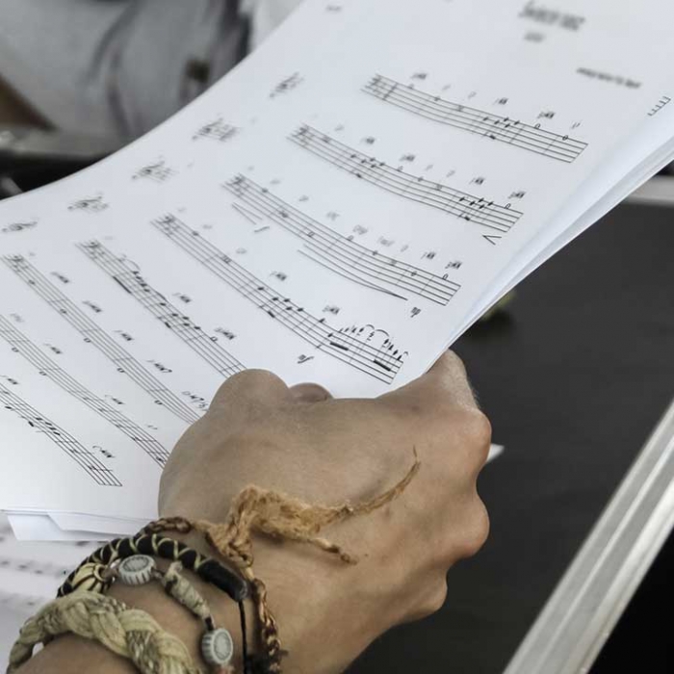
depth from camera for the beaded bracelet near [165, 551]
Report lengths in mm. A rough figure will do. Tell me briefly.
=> Roughly 540 mm.
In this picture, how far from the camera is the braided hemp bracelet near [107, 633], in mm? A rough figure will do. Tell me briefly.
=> Approximately 515 mm.
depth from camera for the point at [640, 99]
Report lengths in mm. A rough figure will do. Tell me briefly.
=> Maybe 675 mm.
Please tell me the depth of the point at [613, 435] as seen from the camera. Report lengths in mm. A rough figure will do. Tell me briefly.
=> About 766 mm from the camera.
